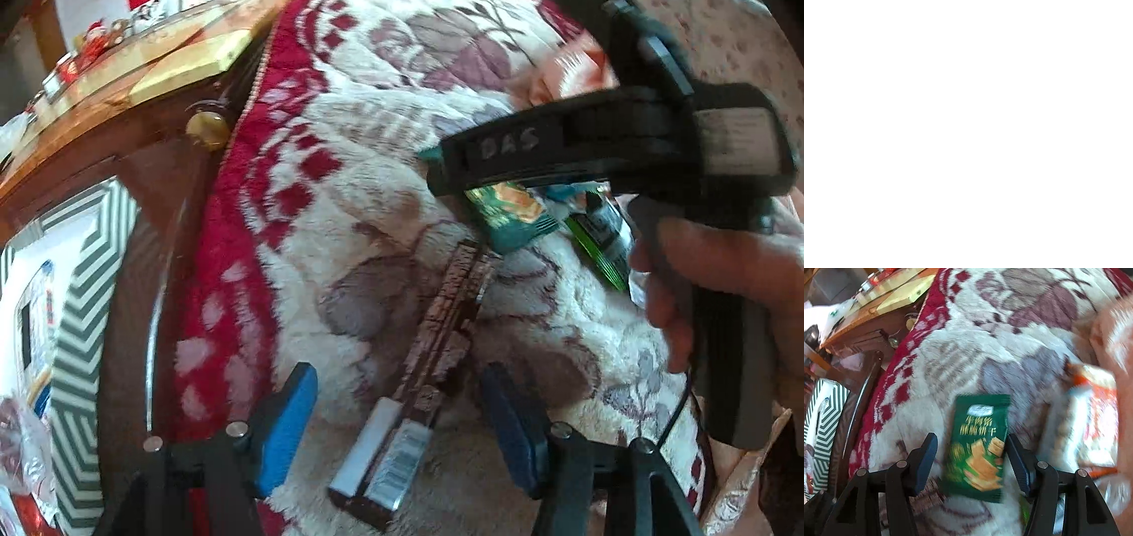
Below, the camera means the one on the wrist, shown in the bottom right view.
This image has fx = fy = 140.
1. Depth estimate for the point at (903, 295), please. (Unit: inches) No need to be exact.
Around 12 inches.
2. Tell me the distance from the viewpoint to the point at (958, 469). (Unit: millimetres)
Roughly 116 millimetres.
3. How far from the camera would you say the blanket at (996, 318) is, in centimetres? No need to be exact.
Roughly 20 centimetres from the viewpoint.
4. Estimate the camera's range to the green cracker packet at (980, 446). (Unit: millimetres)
That's 116 millimetres.
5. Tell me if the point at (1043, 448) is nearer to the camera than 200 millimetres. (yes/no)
Yes
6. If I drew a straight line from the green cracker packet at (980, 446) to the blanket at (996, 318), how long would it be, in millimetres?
Estimated: 193 millimetres.
